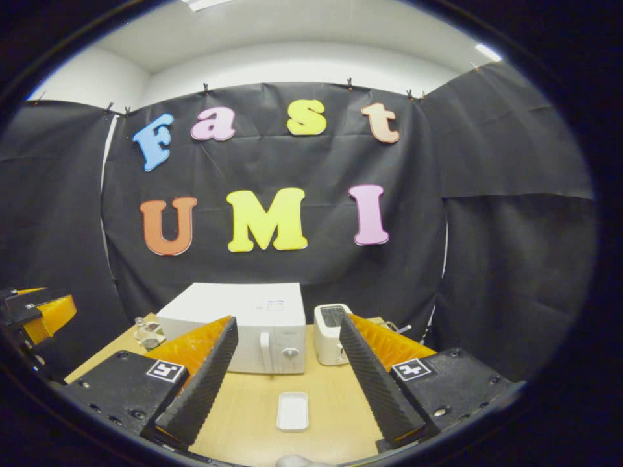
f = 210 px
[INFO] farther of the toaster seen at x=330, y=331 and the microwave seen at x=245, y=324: the toaster
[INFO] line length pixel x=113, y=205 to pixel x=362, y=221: 127 centimetres
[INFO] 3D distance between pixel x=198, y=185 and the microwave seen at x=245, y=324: 71 centimetres
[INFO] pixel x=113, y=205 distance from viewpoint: 69 centimetres
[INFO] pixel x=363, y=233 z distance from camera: 91 centimetres
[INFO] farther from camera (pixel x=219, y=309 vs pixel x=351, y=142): pixel x=351, y=142
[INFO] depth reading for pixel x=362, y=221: 91 centimetres
